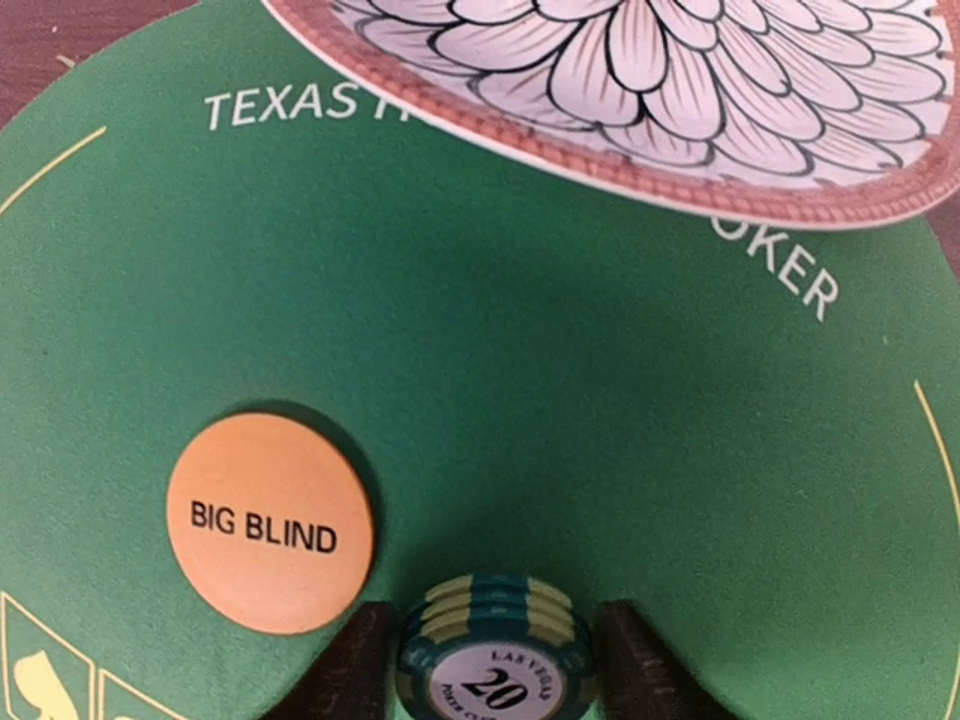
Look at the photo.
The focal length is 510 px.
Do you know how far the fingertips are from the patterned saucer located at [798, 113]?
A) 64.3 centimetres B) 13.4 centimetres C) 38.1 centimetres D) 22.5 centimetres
B)
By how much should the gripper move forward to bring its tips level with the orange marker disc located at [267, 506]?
1.4 centimetres
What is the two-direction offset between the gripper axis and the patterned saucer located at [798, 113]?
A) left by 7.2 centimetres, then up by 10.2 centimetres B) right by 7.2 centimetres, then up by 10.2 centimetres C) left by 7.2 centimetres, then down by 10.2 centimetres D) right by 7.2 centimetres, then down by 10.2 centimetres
B)
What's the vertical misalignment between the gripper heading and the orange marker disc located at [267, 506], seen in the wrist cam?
Up by 1.9 centimetres
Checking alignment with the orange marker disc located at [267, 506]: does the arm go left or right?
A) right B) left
B)
